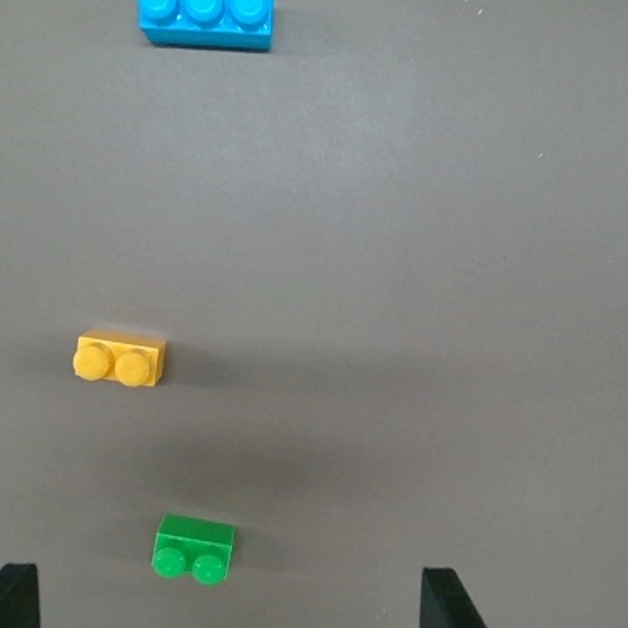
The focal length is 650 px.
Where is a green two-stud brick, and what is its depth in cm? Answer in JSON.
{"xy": [192, 548], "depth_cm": 52.6}
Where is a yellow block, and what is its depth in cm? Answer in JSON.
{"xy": [121, 361], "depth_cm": 48.6}
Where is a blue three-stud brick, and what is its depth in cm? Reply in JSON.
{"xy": [209, 10], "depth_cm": 44.0}
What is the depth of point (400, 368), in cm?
54.0
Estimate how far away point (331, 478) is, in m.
0.56
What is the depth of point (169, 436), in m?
0.55
